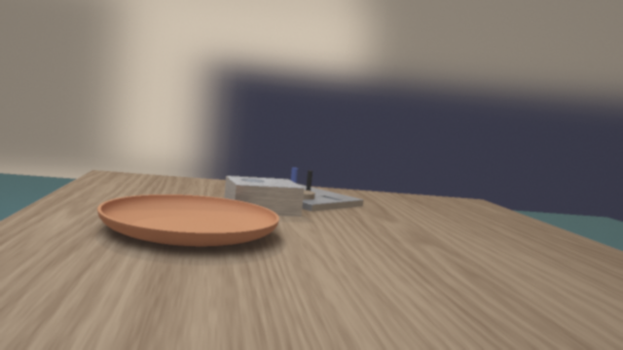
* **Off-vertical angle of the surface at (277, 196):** 0°
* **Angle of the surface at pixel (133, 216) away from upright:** 71°
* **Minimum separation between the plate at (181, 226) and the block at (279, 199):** 2.0 cm
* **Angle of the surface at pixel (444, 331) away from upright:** 90°
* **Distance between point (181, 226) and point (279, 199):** 15.8 cm
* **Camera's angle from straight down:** 83°
